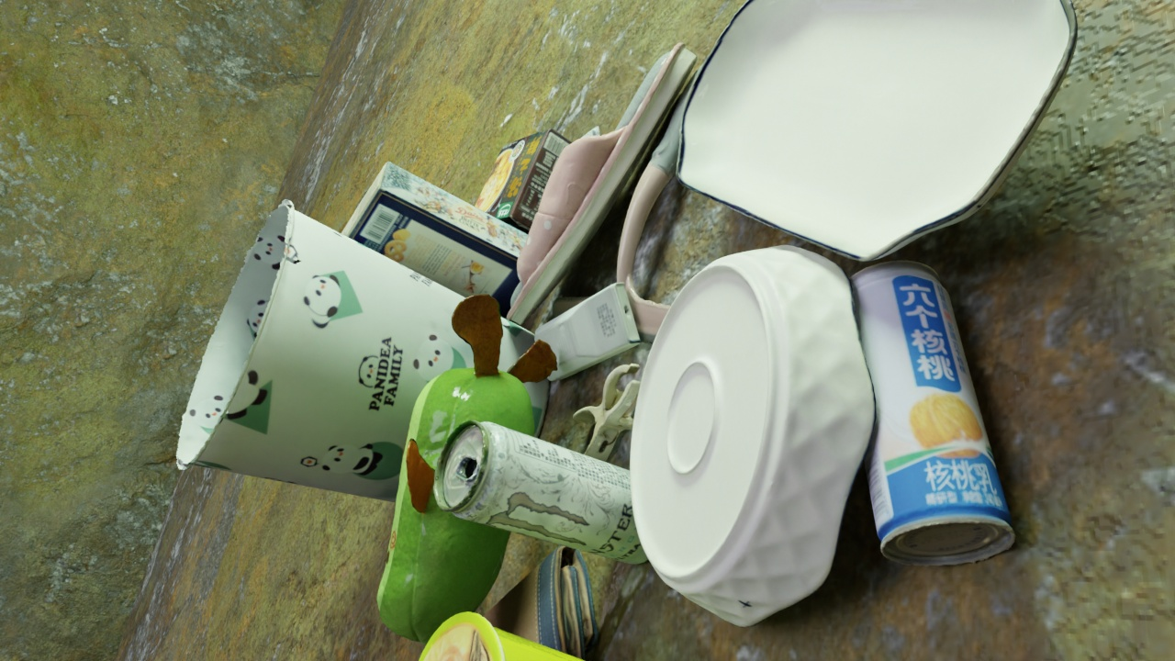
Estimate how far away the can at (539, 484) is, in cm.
52.1
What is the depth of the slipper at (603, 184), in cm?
71.4
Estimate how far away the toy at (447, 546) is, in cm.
59.6
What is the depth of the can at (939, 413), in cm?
38.6
